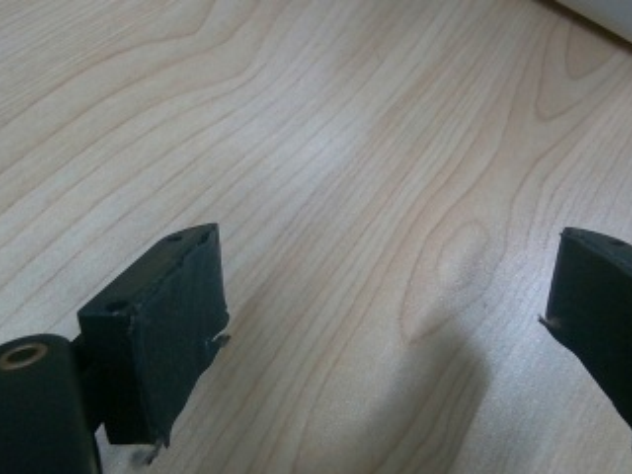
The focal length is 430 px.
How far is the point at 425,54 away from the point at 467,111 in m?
0.030

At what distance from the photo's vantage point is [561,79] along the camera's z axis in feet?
0.520

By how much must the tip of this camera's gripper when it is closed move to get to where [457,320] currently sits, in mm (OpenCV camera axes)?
(21, 15, 3)

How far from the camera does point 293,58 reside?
153 millimetres

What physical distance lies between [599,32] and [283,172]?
15.2 centimetres

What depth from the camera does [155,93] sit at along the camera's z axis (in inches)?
5.61

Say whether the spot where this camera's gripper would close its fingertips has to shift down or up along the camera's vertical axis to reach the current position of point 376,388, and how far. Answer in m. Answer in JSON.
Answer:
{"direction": "down", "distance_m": 0.030}

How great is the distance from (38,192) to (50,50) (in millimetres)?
55

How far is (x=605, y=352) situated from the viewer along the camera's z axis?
77 millimetres

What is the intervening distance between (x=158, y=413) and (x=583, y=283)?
0.083m

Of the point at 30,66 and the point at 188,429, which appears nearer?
the point at 188,429

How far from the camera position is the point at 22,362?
0.065 meters

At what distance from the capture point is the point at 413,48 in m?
0.160

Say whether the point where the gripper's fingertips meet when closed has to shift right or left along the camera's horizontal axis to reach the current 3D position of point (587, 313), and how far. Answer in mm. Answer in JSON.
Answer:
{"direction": "right", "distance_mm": 36}

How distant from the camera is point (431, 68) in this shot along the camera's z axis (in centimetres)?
15.6

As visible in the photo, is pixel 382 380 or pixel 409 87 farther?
pixel 409 87

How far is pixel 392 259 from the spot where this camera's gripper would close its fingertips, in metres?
0.010

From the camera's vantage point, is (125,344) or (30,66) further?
(30,66)

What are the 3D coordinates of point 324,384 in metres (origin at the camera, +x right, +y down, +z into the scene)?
(0.002, 0.037, 0.107)

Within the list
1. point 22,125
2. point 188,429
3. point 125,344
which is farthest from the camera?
point 22,125

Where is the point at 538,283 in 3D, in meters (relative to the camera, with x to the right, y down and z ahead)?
(0.065, 0.014, 0.121)

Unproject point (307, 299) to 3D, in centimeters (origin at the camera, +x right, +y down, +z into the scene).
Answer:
(-0.2, 1.7, 11.6)

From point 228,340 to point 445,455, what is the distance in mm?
60

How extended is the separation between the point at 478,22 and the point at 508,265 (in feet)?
0.349

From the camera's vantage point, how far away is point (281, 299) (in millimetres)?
115

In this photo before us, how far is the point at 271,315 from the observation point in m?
0.113

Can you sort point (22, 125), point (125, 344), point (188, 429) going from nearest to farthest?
point (125, 344), point (188, 429), point (22, 125)
